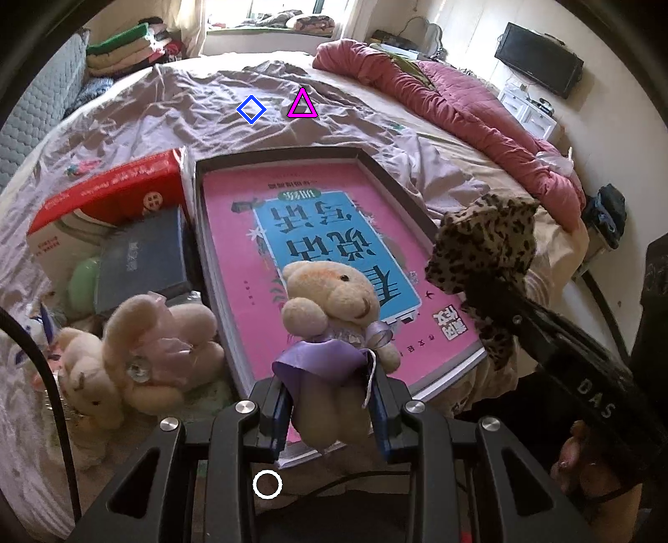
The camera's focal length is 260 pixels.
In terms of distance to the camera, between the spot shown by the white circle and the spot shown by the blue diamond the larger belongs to the spot shown by the blue diamond.
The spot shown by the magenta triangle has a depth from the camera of 46.2 cm.
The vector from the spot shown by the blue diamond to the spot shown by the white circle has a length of 59.8 cm.
